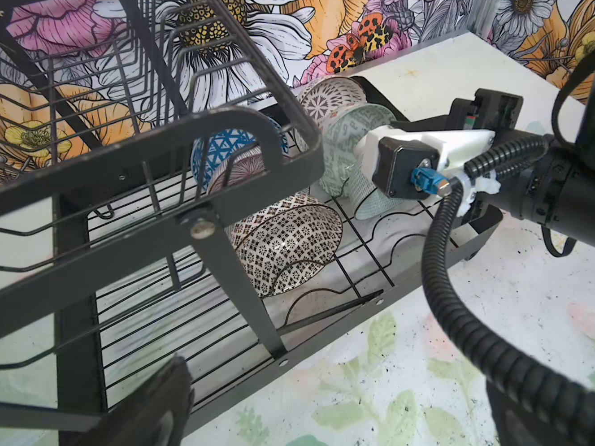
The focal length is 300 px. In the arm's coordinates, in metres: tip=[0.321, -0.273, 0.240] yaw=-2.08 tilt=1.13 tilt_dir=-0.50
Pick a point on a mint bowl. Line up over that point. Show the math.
Mint bowl: pixel (367, 201)
Spot straight below the gripper: (339, 429)
Offset right in the picture ≈ 0.038 m
Offset up in the picture ≈ 0.221 m
Picture right, in the arm's axes = (cos(yaw), sin(yaw)) = (cos(-2.08), sin(-2.08)) = (-0.487, -0.873)
Picture up, in the arm's axes = (-sin(yaw), cos(yaw)) = (0.873, -0.487)
Move = offset right · picture right + offset up · picture up = 0.038 · (-0.487, -0.873) + 0.221 · (0.873, -0.487) = (0.174, -0.141) m
Target = tip + move = (0.321, -0.273) + (0.174, -0.141) = (0.495, -0.414) m
Distance to move = √(0.174² + (-0.141)²) = 0.224 m
Lined up already (within 0.02 m)? 0.224 ≥ 0.02, so no
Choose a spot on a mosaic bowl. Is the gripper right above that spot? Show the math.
Mosaic bowl: pixel (288, 242)
Spot straight below the gripper: (339, 429)
Offset right in the picture ≈ -0.057 m
Offset up in the picture ≈ 0.164 m
Picture right, in the arm's axes = (cos(yaw), sin(yaw)) = (cos(-2.08), sin(-2.08)) = (-0.487, -0.873)
Picture up, in the arm's axes = (-sin(yaw), cos(yaw)) = (0.873, -0.487)
Move = offset right · picture right + offset up · picture up = -0.057 · (-0.487, -0.873) + 0.164 · (0.873, -0.487) = (0.171, -0.030) m
Target = tip + move = (0.321, -0.273) + (0.171, -0.030) = (0.492, -0.303) m
Distance to move = √(0.171² + (-0.030)²) = 0.174 m
Lined up (within 0.02 m)? 0.174 ≥ 0.02, so no
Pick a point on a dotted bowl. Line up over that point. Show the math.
Dotted bowl: pixel (327, 97)
Spot straight below the gripper: (339, 429)
Offset right in the picture ≈ -0.012 m
Offset up in the picture ≈ 0.302 m
Picture right, in the arm's axes = (cos(yaw), sin(yaw)) = (cos(-2.08), sin(-2.08)) = (-0.487, -0.873)
Picture up, in the arm's axes = (-sin(yaw), cos(yaw)) = (0.873, -0.487)
Move = offset right · picture right + offset up · picture up = -0.012 · (-0.487, -0.873) + 0.302 · (0.873, -0.487) = (0.269, -0.137) m
Target = tip + move = (0.321, -0.273) + (0.269, -0.137) = (0.590, -0.410) m
Distance to move = √(0.269² + (-0.137)²) = 0.302 m
Lined up already (within 0.02 m)? 0.302 ≥ 0.02, so no
